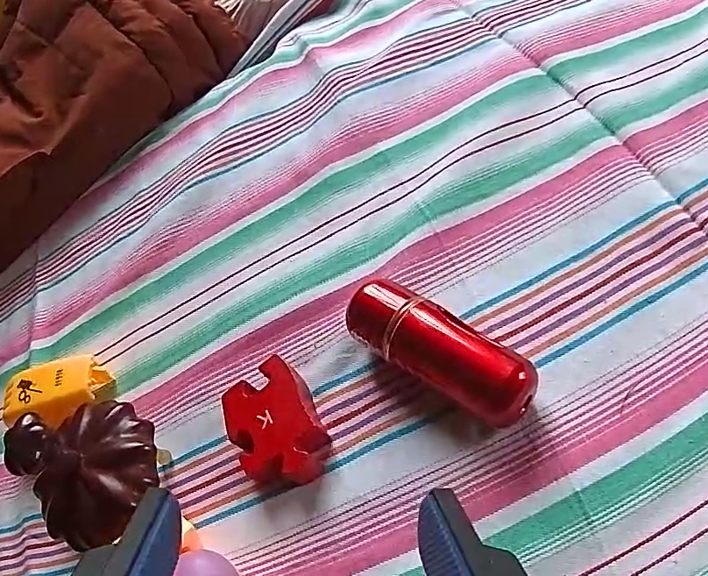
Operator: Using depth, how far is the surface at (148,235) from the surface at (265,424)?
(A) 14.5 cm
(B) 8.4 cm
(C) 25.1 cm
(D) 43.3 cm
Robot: A
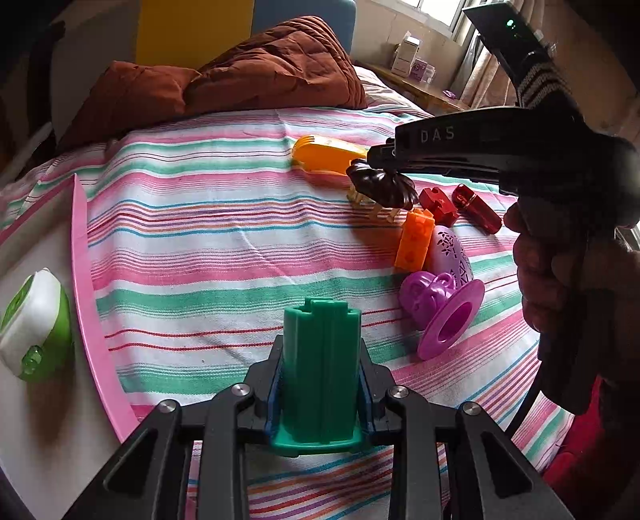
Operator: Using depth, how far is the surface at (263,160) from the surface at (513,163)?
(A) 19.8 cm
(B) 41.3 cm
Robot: A
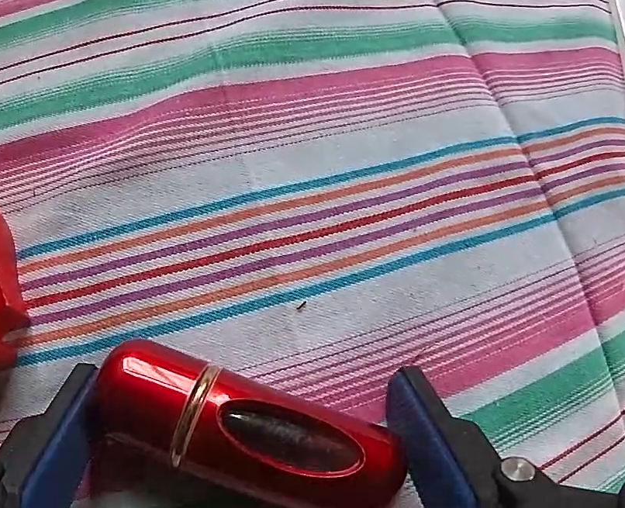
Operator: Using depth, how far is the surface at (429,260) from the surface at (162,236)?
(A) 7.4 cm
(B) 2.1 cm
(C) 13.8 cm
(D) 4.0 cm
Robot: A
